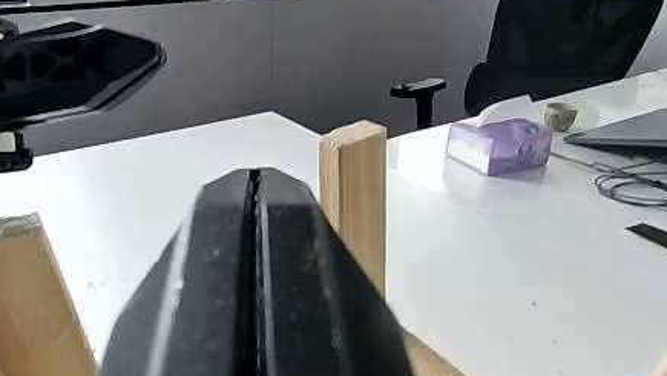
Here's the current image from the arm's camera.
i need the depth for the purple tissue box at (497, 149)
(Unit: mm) The camera is 704 millimetres from the purple tissue box at (497, 149).
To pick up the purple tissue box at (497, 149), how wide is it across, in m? My estimate is 0.078 metres.
